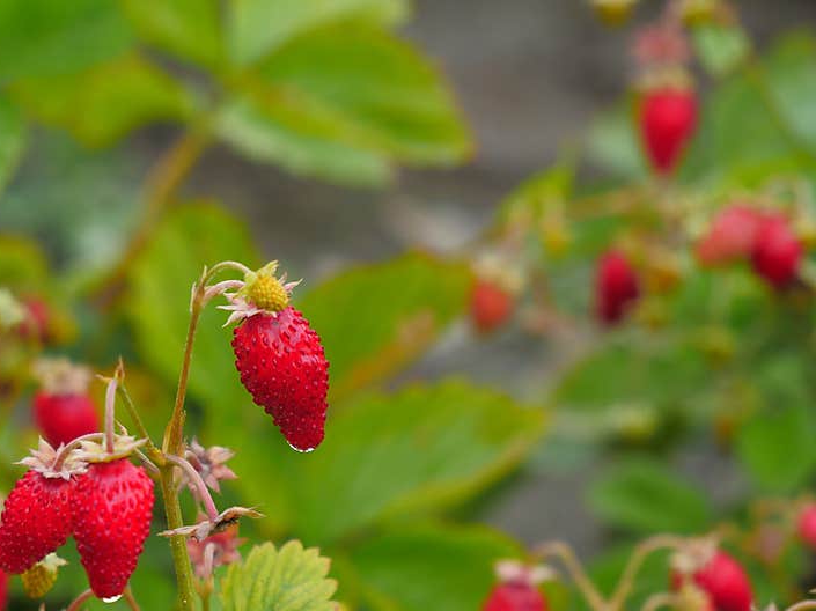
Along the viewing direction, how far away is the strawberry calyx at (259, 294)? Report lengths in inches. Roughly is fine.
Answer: 8
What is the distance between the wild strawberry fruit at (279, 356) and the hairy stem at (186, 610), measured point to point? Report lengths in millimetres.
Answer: 28
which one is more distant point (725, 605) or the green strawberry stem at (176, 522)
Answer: point (725, 605)
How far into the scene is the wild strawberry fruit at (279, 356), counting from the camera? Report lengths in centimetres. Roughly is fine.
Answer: 21
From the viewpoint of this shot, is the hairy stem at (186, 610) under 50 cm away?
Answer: yes
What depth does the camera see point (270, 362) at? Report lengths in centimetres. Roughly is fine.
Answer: 21
